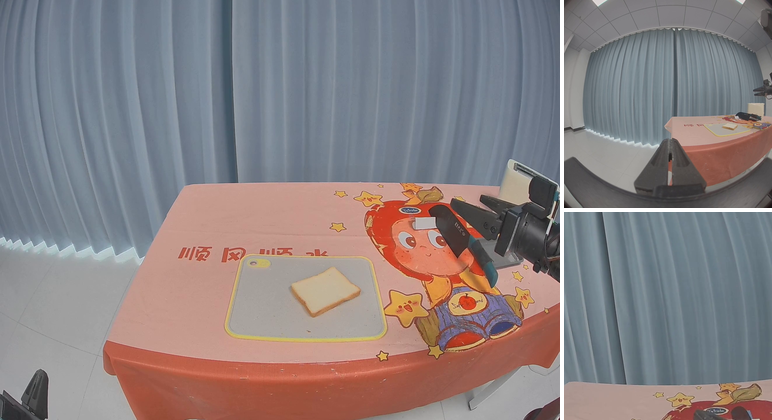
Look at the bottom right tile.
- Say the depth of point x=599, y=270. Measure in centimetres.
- The depth is 105.9 centimetres.
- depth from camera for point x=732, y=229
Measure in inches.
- Depth: 37.8 inches.
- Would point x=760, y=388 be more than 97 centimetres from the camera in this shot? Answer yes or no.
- No
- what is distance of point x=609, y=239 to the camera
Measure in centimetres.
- Point x=609, y=239 sits about 103.3 centimetres away.
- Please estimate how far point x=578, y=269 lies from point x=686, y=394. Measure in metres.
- I get 1.117 metres.
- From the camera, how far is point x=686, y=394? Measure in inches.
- 19.6 inches from the camera.
